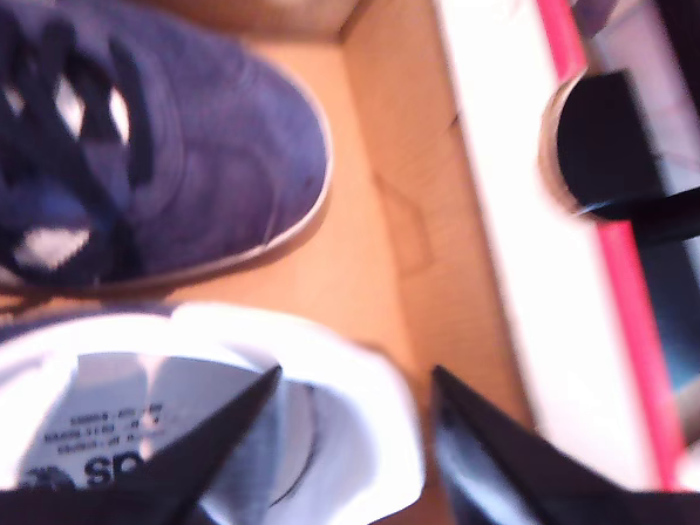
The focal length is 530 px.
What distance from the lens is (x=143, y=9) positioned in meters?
0.166

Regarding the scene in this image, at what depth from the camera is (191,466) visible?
84mm

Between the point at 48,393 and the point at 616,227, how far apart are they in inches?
5.72

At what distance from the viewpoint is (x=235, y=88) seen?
6.85 inches

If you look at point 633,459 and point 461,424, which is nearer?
point 461,424

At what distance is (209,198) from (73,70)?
0.153 ft

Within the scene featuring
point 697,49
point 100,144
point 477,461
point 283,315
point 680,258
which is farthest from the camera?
point 680,258

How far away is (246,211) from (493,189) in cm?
8.1

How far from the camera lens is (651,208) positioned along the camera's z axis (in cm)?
30.1

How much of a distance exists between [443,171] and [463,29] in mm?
49

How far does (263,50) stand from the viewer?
0.230m

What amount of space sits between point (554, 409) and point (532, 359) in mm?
16

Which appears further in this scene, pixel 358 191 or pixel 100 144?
pixel 358 191

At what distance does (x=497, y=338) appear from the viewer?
0.613ft

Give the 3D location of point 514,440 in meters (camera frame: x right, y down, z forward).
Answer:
(0.029, 0.031, 0.093)

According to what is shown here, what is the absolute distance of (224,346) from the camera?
0.439 ft

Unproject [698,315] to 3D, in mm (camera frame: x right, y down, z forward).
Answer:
(223, 34, 343)

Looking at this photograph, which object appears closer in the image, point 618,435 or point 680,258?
point 618,435

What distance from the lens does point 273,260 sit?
220 millimetres

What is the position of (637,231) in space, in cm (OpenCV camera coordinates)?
(16.5, -1.8, 30.9)

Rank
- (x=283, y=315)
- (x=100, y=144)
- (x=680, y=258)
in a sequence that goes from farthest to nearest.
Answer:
(x=680, y=258)
(x=283, y=315)
(x=100, y=144)

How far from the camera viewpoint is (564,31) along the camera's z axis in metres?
0.155

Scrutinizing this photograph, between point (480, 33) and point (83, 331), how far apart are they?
147 mm
